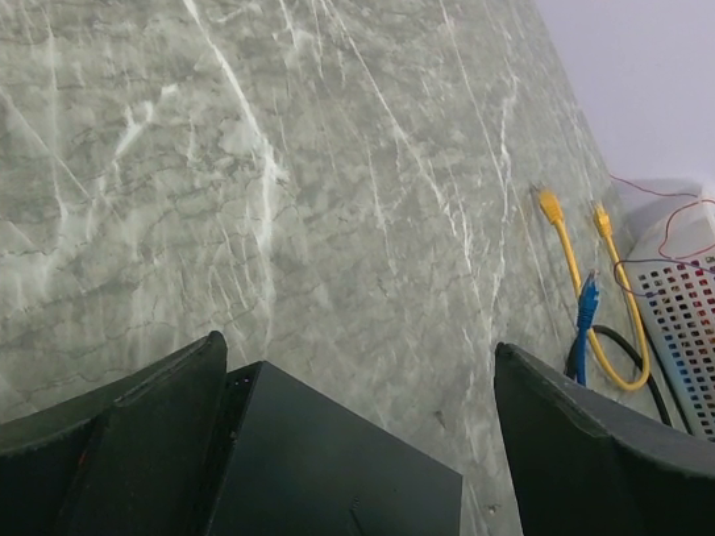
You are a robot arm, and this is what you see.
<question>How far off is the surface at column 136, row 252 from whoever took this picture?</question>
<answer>6 in</answer>
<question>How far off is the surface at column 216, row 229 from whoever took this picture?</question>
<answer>7 in</answer>
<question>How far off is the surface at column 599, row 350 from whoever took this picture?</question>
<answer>16 in</answer>
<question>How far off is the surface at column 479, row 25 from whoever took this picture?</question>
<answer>19 in</answer>
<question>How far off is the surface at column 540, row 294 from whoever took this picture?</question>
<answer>15 in</answer>
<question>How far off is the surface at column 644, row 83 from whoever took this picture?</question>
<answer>27 in</answer>
